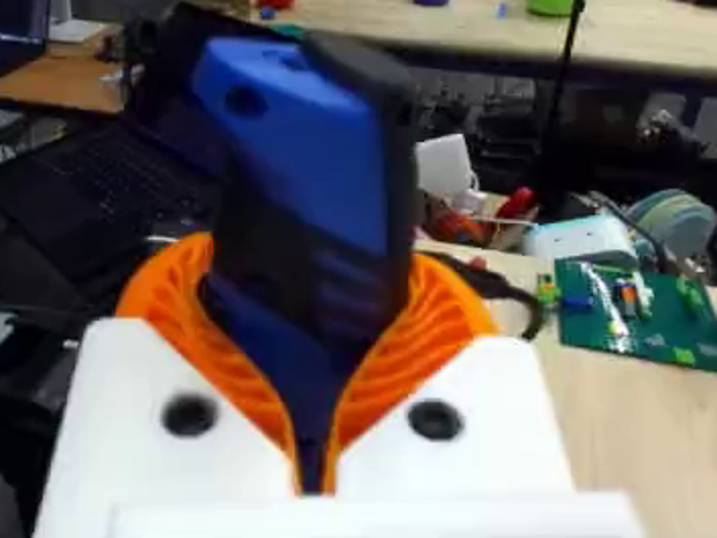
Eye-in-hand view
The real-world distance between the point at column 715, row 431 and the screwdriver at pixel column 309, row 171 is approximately 0.645 m.
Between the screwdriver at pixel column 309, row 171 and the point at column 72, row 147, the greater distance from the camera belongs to the point at column 72, row 147.
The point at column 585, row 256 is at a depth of 0.948 m.
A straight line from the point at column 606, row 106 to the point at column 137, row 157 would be 1.845 m long.
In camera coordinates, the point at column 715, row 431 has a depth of 0.689 m.
